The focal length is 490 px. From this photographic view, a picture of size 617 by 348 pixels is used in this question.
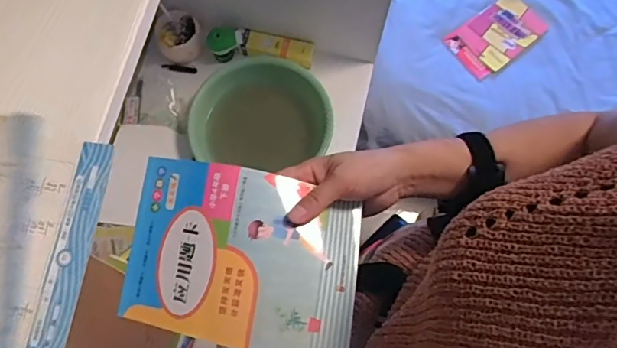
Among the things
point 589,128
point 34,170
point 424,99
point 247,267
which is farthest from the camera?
point 424,99

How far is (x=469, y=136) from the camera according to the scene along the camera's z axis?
44.5cm

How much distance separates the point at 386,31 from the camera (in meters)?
1.394

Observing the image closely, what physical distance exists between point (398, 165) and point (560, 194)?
0.157 m

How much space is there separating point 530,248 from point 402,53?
1.202 metres

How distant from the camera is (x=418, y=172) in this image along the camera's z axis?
16.99 inches

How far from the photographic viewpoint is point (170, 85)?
41.57 inches

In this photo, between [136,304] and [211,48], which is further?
[211,48]

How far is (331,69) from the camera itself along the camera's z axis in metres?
1.087

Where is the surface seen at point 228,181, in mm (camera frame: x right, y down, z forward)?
(-68, 6, 410)

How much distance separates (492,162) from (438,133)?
98.8cm

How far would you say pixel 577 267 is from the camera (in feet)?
0.813

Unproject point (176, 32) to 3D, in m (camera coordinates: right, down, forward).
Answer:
(-0.277, -0.296, 1.007)

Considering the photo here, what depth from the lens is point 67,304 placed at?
0.323m

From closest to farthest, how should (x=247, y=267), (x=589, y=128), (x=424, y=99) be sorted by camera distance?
(x=247, y=267), (x=589, y=128), (x=424, y=99)

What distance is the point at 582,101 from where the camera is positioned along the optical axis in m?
1.393

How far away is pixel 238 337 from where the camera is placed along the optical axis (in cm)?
38.8

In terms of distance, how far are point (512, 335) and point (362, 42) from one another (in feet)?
2.811

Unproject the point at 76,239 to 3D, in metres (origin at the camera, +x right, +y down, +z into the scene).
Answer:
(-0.161, 0.046, 0.334)

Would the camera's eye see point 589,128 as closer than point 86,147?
No

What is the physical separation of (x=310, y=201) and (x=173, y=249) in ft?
0.418

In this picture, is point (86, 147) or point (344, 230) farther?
point (344, 230)

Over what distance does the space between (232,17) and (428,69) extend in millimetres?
631
